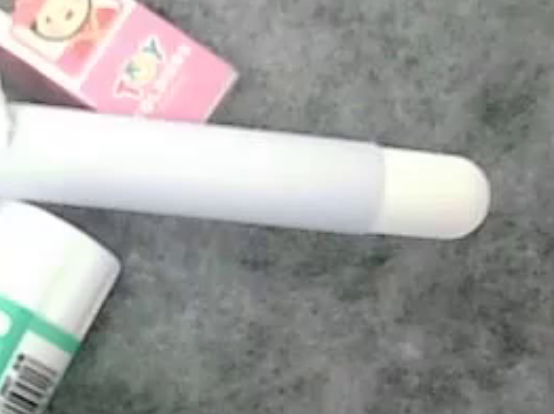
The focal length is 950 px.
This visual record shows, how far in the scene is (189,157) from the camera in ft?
0.378

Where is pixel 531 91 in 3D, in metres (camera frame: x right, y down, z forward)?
(0.039, -0.018, 0.159)

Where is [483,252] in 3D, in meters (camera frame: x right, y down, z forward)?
(0.031, 0.007, 0.152)

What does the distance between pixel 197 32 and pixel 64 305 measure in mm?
51

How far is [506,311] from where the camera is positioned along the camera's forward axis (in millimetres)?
151

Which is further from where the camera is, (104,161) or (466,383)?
(466,383)

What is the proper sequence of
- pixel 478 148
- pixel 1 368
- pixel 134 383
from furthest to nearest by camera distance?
1. pixel 478 148
2. pixel 134 383
3. pixel 1 368

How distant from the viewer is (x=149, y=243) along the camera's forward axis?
0.139 metres

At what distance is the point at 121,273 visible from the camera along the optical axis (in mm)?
137

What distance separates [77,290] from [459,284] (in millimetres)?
61

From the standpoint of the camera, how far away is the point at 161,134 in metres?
0.116

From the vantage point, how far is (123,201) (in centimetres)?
11.7

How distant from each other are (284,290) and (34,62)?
49 mm

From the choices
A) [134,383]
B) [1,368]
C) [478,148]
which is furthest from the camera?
[478,148]

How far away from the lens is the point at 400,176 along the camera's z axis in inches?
4.81

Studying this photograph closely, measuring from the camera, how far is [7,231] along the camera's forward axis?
0.117 m

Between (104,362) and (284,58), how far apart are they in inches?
2.13

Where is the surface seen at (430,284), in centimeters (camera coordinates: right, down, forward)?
(2.3, 1.2, 14.9)

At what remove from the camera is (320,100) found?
0.150 meters

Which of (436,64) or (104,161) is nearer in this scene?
(104,161)

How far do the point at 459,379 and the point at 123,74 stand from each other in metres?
0.068

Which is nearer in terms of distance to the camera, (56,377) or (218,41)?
(56,377)
